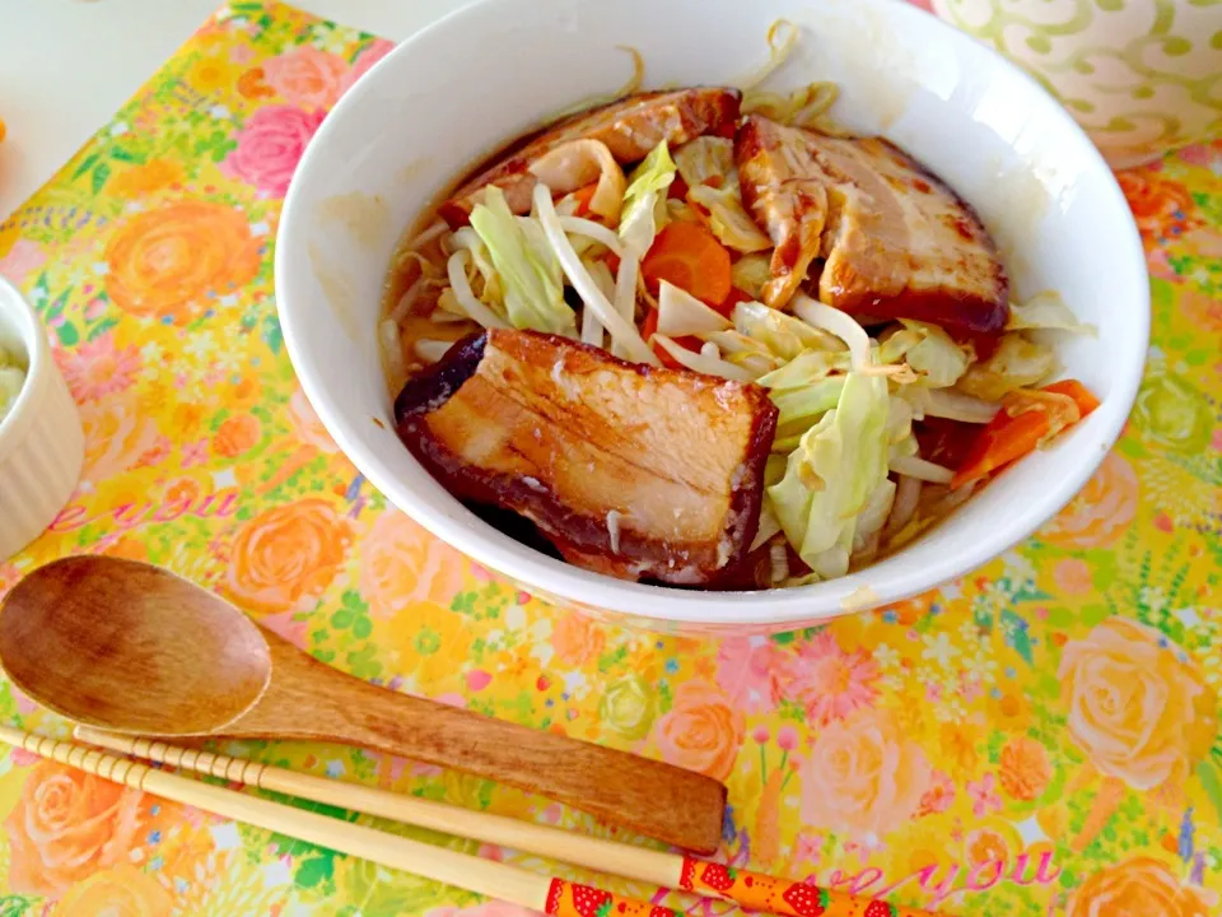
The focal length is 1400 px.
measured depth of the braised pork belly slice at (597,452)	29.9 cm
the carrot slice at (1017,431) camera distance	30.6 cm
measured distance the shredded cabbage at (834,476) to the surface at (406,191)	12.8 cm
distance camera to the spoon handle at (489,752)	31.0 cm
